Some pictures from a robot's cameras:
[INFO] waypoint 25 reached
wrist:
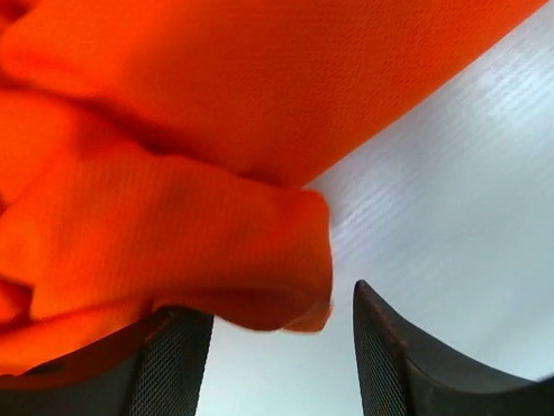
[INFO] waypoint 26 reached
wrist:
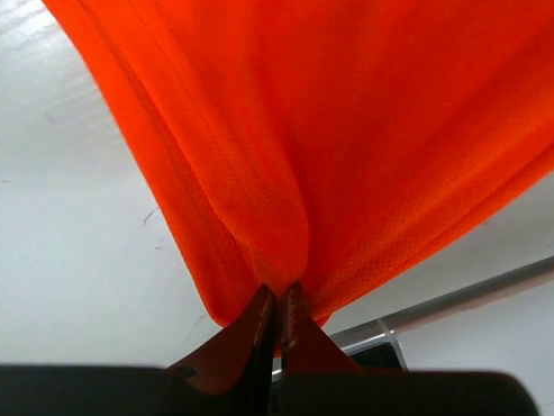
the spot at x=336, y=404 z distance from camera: 0.031 meters
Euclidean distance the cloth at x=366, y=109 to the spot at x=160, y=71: 0.091 meters
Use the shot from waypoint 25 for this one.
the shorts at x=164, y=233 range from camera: 0.118 meters
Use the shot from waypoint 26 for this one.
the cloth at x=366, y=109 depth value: 0.204 meters
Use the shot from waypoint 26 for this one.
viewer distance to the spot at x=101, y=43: 0.185 meters
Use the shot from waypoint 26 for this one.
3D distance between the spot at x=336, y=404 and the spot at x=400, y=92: 0.188 meters
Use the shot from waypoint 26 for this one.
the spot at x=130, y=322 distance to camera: 0.270 meters
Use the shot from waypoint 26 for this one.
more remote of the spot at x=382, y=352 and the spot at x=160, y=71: The spot at x=382, y=352
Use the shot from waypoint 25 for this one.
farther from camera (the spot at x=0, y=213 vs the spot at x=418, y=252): The spot at x=418, y=252
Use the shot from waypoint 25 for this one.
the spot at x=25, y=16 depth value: 0.121 meters
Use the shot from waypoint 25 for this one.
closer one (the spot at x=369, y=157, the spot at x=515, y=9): The spot at x=515, y=9
